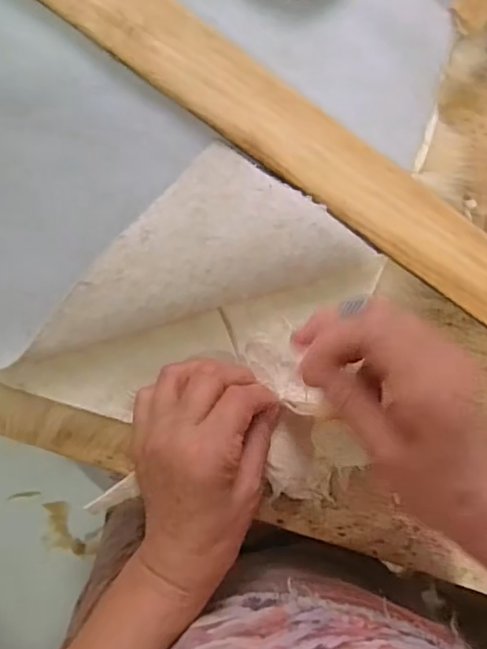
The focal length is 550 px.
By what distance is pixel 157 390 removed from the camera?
0.325 metres

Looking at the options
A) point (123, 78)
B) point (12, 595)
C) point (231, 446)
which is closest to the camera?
point (231, 446)

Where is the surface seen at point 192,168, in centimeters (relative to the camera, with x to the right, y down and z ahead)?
(-3.2, -9.9, 33.9)

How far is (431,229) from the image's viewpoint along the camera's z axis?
353 mm

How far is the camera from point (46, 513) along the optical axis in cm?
117.3

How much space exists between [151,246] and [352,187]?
0.442 feet

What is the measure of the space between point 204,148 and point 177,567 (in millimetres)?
247

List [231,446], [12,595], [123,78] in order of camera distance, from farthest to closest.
[12,595], [123,78], [231,446]

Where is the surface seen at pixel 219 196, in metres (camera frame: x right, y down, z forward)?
(-0.015, -0.079, 0.332)

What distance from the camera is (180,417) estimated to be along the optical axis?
0.308 meters

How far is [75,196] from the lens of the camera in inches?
13.12

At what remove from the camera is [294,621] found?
306 mm

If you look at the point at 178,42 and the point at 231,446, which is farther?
the point at 178,42

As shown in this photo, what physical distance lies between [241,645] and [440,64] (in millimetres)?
371

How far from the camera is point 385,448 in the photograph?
25.9 centimetres

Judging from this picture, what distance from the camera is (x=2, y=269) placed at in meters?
0.329

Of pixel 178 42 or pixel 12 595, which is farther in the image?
pixel 12 595

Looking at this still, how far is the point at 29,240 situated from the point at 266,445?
0.190 metres

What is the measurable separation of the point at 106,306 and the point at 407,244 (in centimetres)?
19.4

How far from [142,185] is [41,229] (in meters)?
0.067

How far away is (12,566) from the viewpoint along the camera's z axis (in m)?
1.162

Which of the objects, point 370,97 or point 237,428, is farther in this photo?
point 370,97

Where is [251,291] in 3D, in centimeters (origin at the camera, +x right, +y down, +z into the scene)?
(0.5, -2.1, 33.5)
